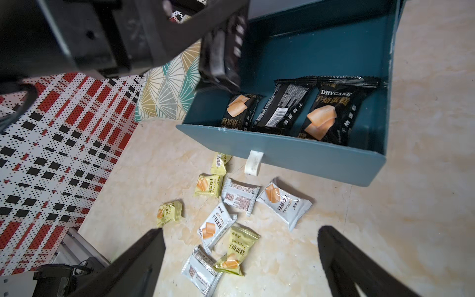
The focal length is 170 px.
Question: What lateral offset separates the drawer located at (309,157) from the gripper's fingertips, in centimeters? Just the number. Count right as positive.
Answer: 5.3

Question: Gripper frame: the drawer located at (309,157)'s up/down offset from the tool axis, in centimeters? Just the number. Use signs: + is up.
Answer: 2.3

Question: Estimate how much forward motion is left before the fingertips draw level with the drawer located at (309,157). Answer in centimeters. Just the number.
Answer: 5.0

